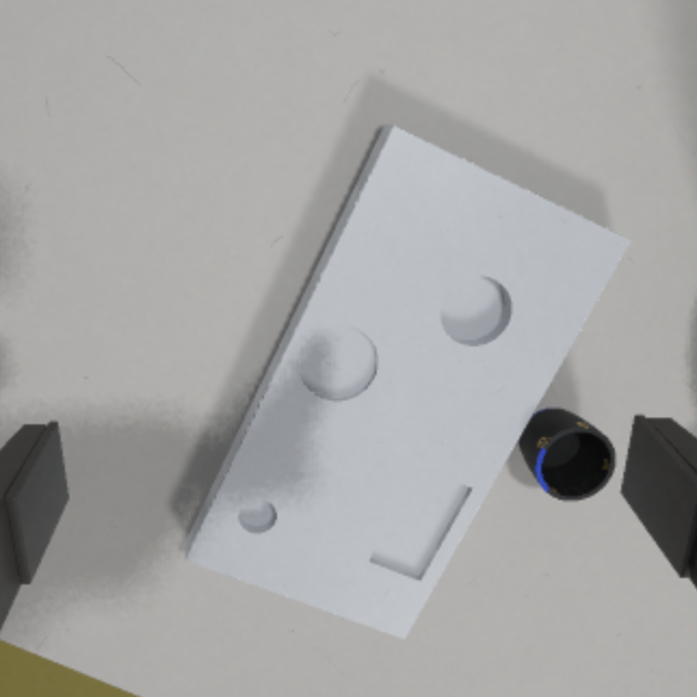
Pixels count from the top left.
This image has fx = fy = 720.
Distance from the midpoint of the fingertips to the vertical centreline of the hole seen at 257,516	11.5 centimeters
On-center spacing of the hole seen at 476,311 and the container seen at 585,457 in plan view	8.2 centimeters
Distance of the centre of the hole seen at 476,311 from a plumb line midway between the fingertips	8.3 centimeters
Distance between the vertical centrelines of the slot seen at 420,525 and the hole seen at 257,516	7.5 centimeters
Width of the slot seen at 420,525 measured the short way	2.8 centimeters
